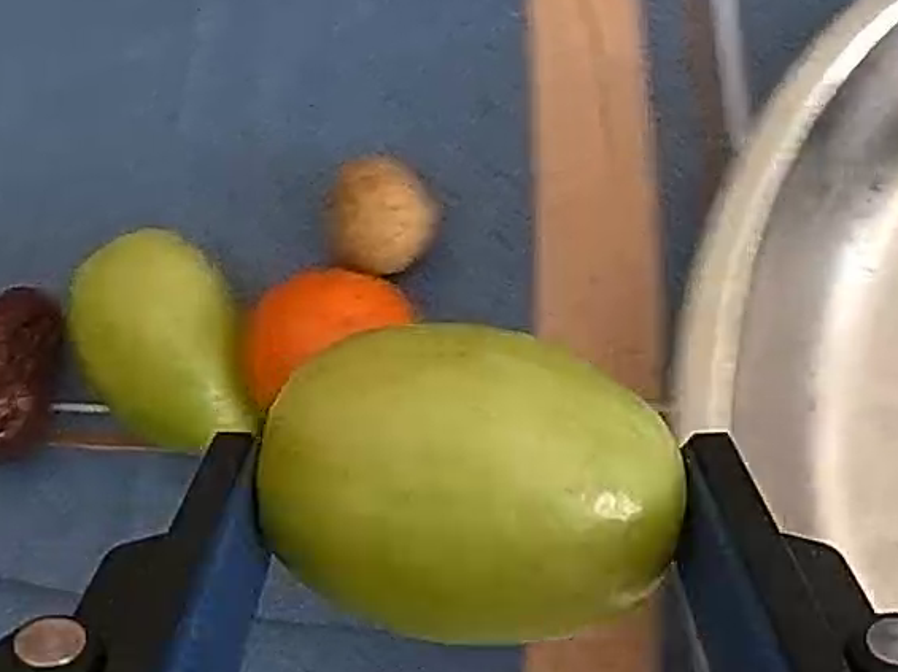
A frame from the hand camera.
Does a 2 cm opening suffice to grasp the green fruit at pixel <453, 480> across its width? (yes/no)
no
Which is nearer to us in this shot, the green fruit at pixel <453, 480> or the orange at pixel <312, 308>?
the green fruit
